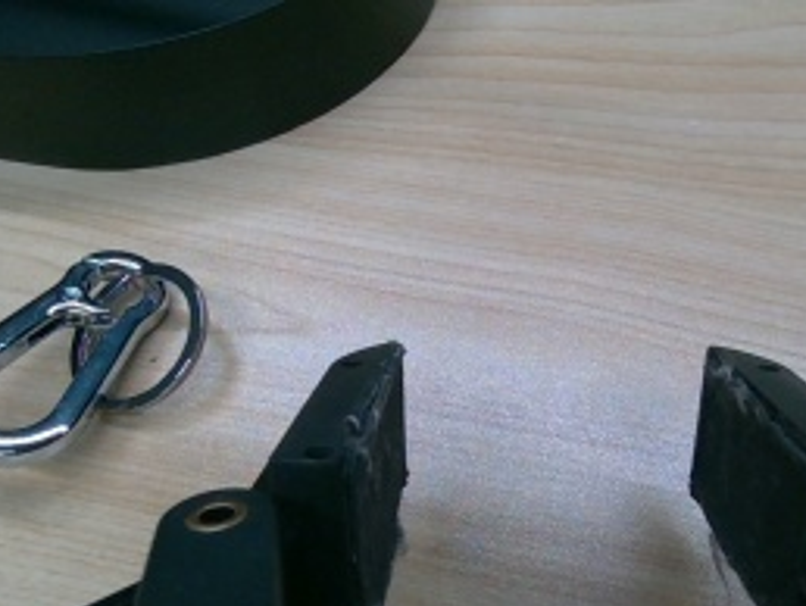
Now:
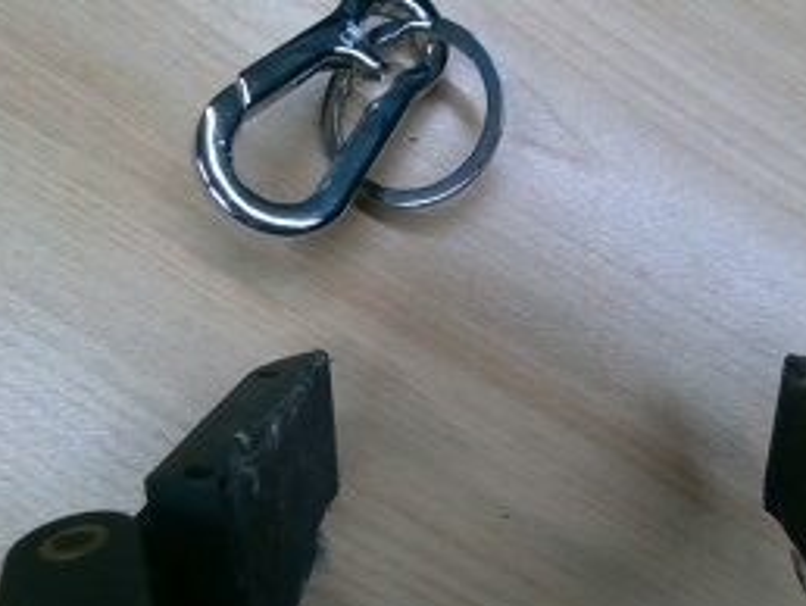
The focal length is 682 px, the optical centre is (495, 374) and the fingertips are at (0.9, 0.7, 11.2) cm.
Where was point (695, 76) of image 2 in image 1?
[380, 244]
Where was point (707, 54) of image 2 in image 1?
[386, 227]
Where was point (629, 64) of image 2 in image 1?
[324, 252]
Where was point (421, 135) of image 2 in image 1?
[160, 354]
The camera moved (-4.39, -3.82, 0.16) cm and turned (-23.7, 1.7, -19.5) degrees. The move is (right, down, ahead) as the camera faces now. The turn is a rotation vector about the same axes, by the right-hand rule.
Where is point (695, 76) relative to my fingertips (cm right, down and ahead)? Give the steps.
In image 1: (380, 244)
Lens distortion: small
Corrected for the turn = (380, 244) rotated by (23.7, -1.7, 19.5) degrees = (449, -135)
Parallax in x = 449 − 695 = -246 px
Pixels from centre = 449 − 495 = -46 px
Depth = (focal length × move right − pixels from centre × move ahead) / parallax = (682 × (-4.39) − (-46) × 0.16) / (-246) = (-2993.98 − (-7.36)) / (-246) = -2986.62 / (-246) = 12.1 cm
Right of the camera = (x − centre x) × depth / focal length = (695 − 495) × 12.1 / 682 = 3.5 cm
Down from the camera = (y − centre y) × depth / focal length = (76 − 374) × 12.1 / 682 = -5.3 cm
Offset = (right, down, depth) − fingertips = (3.5, -5.3, 12.1) − (0.9, 0.7, 11.2) = (2.6, -6.0, 0.9) cm
Between the fingers? no
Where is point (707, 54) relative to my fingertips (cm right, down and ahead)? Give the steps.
In image 1: (386, 227)
Lens distortion: small
Corrected for the turn = (386, 227) rotated by (23.7, -1.7, 19.5) degrees = (462, -156)
Parallax in x = 462 − 707 = -245 px
Pixels from centre = 462 − 495 = -33 px
Depth = (focal length × move right − pixels from centre × move ahead) / parallax = (682 × (-4.39) − (-33) × 0.16) / (-245) = (-2993.98 − (-5.28)) / (-245) = -2988.7 / (-245) = 12.2 cm
Right of the camera = (x − centre x) × depth / focal length = (707 − 495) × 12.2 / 682 = 3.8 cm
Down from the camera = (y − centre y) × depth / focal length = (54 − 374) × 12.2 / 682 = -5.7 cm
Offset = (right, down, depth) − fingertips = (3.8, -5.7, 12.2) − (0.9, 0.7, 11.2) = (2.9, -6.4, 1.0) cm
Between the fingers? no
